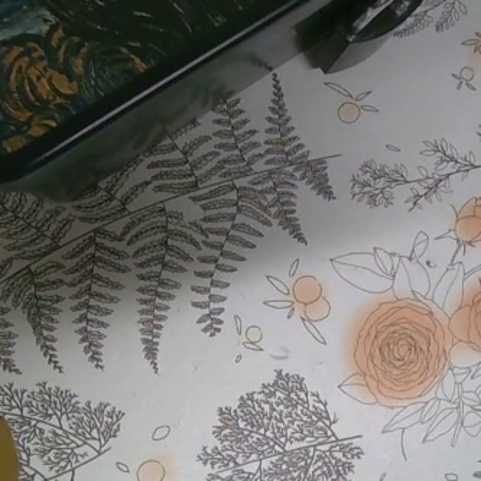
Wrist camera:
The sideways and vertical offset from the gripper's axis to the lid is 5 centimetres to the left and 6 centimetres up.
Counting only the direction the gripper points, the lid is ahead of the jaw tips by 4 centimetres.
